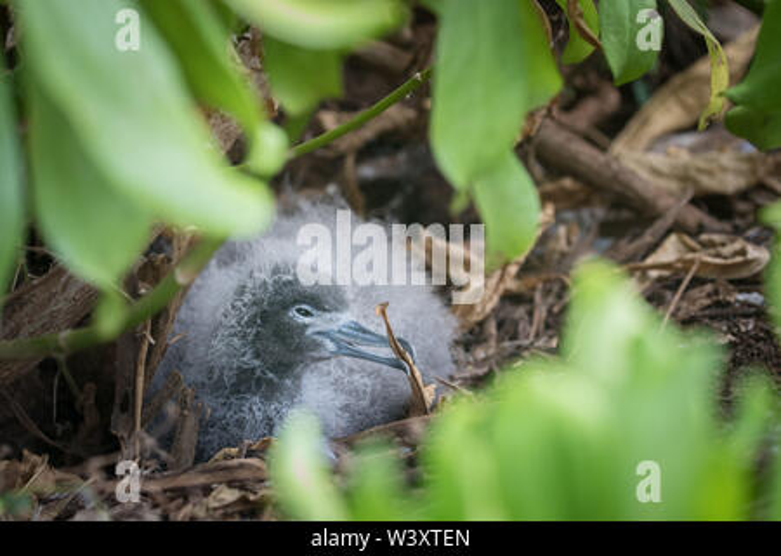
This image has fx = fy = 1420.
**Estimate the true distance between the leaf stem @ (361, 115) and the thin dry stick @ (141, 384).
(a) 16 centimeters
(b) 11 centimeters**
a

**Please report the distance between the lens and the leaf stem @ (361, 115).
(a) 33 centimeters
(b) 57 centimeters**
b

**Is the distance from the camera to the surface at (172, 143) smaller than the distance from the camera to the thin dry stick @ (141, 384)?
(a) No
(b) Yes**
b

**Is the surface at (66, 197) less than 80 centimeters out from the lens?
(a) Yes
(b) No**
a

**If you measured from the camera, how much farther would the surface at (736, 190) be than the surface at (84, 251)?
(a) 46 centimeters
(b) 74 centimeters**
a

